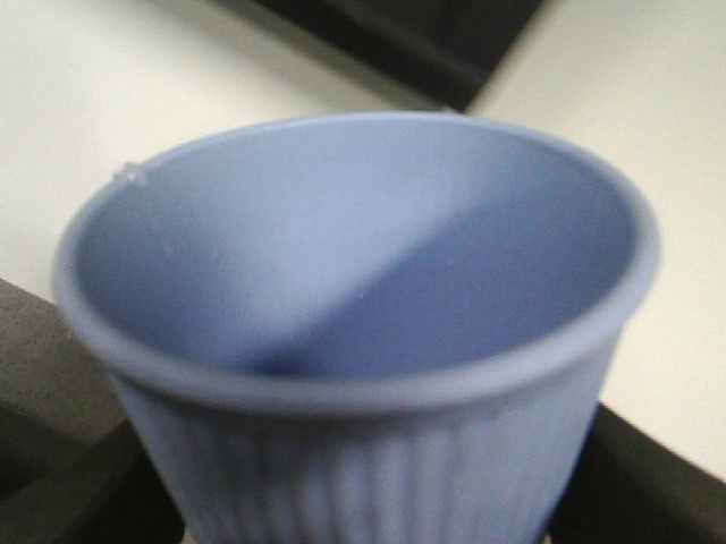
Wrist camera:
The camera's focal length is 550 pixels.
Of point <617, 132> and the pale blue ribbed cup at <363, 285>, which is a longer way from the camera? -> My answer is point <617, 132>.
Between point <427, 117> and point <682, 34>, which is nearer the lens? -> Point <427, 117> is nearer.
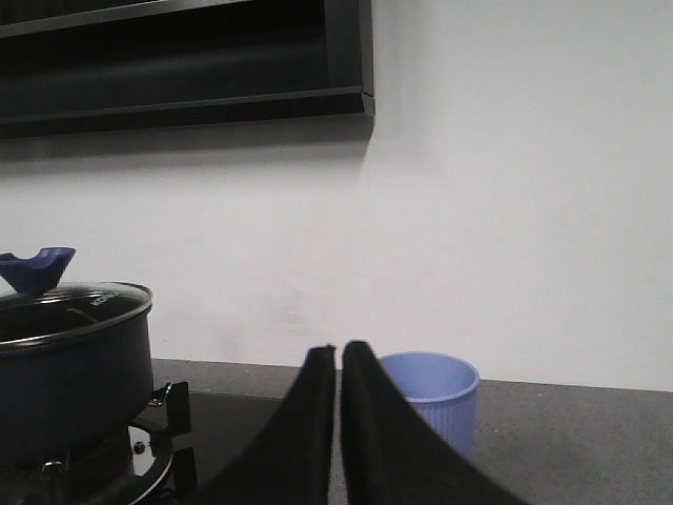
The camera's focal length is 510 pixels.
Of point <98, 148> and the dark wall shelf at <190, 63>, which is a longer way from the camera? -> My answer is point <98, 148>.
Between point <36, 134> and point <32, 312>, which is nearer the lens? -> Point <32, 312> is nearer.
